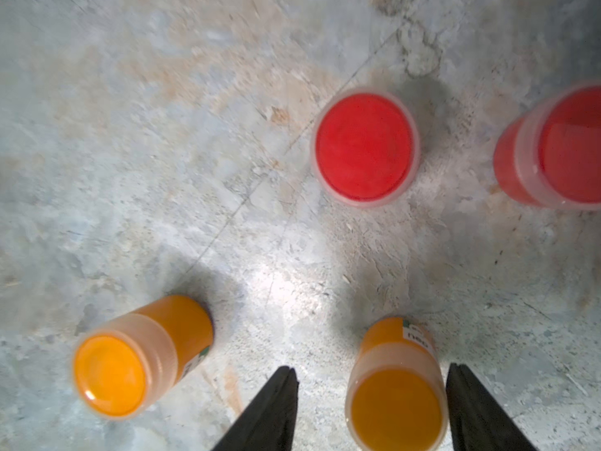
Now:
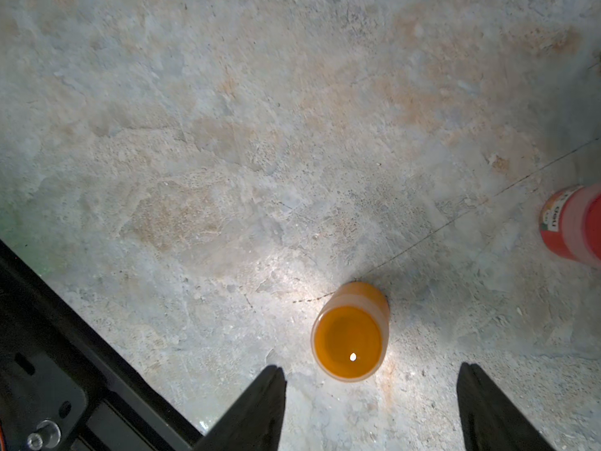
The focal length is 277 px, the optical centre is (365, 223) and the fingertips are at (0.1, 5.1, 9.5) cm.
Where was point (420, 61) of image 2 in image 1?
[161, 22]
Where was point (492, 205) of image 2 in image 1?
[284, 167]
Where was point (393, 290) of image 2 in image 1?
[210, 293]
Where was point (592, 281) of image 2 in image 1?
[415, 222]
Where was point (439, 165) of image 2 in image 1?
[215, 137]
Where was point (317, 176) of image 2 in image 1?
[96, 191]
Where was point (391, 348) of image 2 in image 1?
[224, 359]
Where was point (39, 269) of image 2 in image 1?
out of view
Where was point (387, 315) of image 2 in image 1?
[209, 324]
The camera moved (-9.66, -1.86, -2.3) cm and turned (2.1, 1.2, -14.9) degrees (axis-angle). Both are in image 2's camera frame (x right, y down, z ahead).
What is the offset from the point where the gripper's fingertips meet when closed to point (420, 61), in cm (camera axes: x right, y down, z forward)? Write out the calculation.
Match in image 1: (161, 22)
Lens distortion: small
With the camera's turn undone = (161, 22) rotated by (-2.1, -1.2, 14.9) degrees = (215, -11)
Shift in x = 215 - 420 = -205 px
Pixels from centre = 215 - 365 = -150 px
Depth = (focal length * move right - pixels from centre * move ahead) / shift = (277 * (-9.66) - (-150) * (-2.3)) / (-205) = (-2675.82 - 345) / (-205) = -3020.82 / (-205) = 14.7 cm
Right of the camera: about 2.9 cm
Down from the camera: about -8.0 cm
Offset = (right, down, depth) - fingertips = (2.9, -8.0, 14.7) - (0.1, 5.1, 9.5) = (2.8, -13.1, 5.2) cm
Between the fingers? no
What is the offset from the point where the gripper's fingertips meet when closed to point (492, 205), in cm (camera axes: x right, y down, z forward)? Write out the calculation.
Match in image 1: (284, 167)
Lens distortion: small
With the camera's turn undone = (284, 167) rotated by (-2.1, -1.2, 14.9) degrees = (294, 158)
Shift in x = 294 - 492 = -198 px
Pixels from centre = 294 - 365 = -71 px
Depth = (focal length * move right - pixels from centre * move ahead) / shift = (277 * (-9.66) - (-71) * (-2.3)) / (-198) = (-2675.82 - 163.3) / (-198) = -2839.12 / (-198) = 14.3 cm
Right of the camera = (x - centre x) * depth / focal length = (492 - 365) * 14.3 / 277 = 6.6 cm
Down from the camera = (y - centre y) * depth / focal length = (205 - 223) * 14.3 / 277 = -0.9 cm
Offset = (right, down, depth) - fingertips = (6.6, -0.9, 14.3) - (0.1, 5.1, 9.5) = (6.5, -6.0, 4.8) cm
Between the fingers? no
